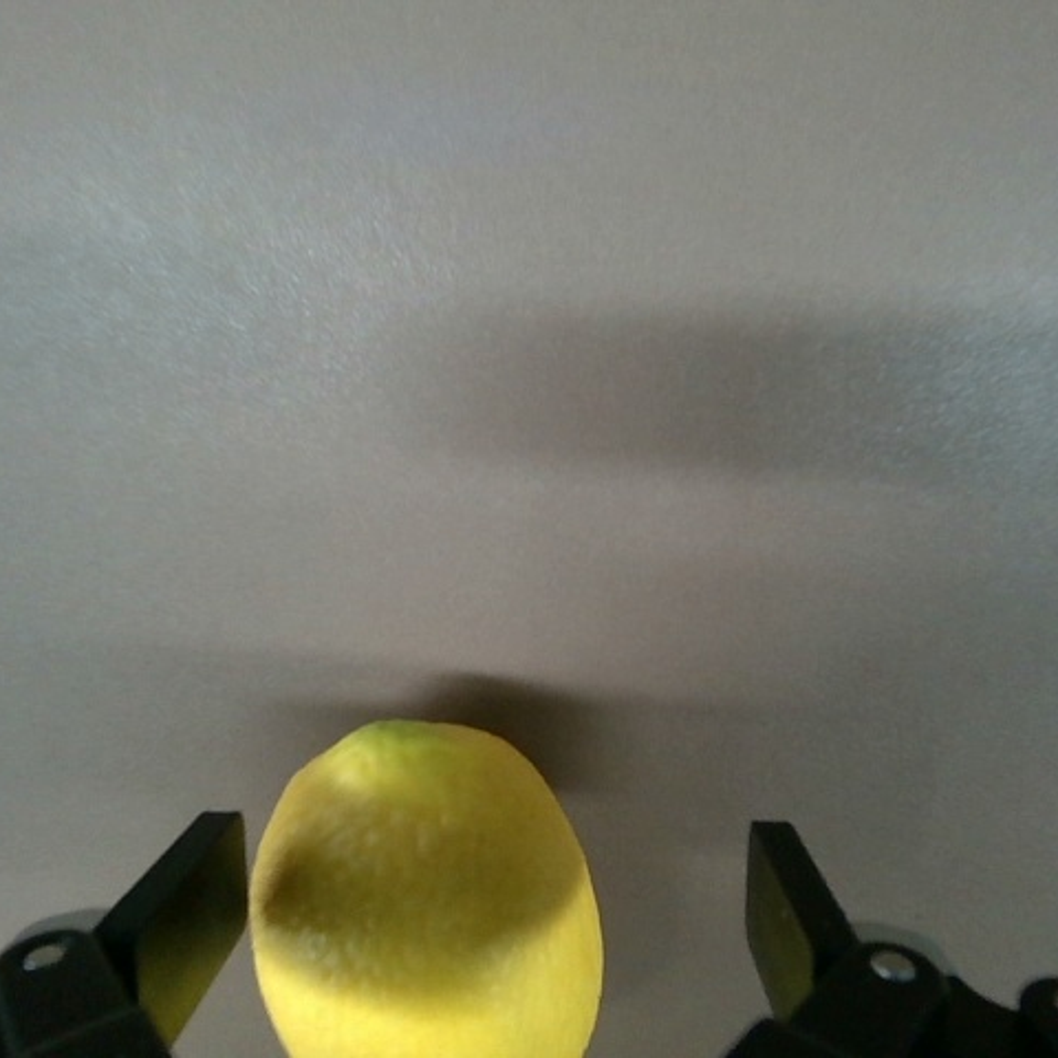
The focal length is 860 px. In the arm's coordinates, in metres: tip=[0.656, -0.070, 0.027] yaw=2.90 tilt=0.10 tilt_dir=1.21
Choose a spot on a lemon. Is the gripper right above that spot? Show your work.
Lemon: pixel (424, 909)
Where the gripper would land: (497, 861)
Offset right in the picture ≈ -0.009 m
Offset up in the picture ≈ 0.008 m, after correcting for the viewing angle (in raw pixels, the point is below the landing spot)
Picture right, in the arm's axes = (cos(yaw), sin(yaw)) = (cos(2.90), sin(2.90)) = (-0.971, 0.239)
Picture up, in the arm's axes = (-sin(yaw), cos(yaw)) = (-0.239, -0.971)
Move = offset right × picture right + offset up × picture up = -0.009 × (-0.971, 0.239) + 0.008 × (-0.239, -0.971) = (0.007, -0.010) m
New position = tip + move = (0.656, -0.070) + (0.007, -0.010) = (0.663, -0.080) m
Distance to move = √(0.007² + (-0.010)²) = 0.012 m
Lined up (within 0.02 m)? 0.012 < 0.02, so yes
